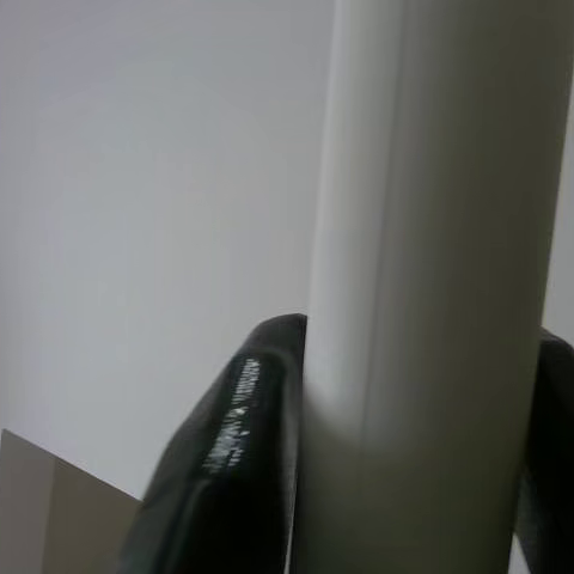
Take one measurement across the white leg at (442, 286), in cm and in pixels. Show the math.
Real size ≈ 2.9 cm
Edges: (313, 275), (542, 296)
Size in pixels = √((542 - 313)² + (296 - 275)²) = 230 px
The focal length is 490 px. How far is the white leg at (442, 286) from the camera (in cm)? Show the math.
Distance from the camera = focal length · real size / size in pixels = 490 · 2.9 / 230 = 6.2 cm
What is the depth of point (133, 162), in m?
0.83
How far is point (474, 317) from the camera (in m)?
0.06
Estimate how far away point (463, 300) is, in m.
0.06
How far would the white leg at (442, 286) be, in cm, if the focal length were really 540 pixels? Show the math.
Distance from the camera = focal length · real size / size in pixels = 540 · 2.9 / 230 = 6.8 cm
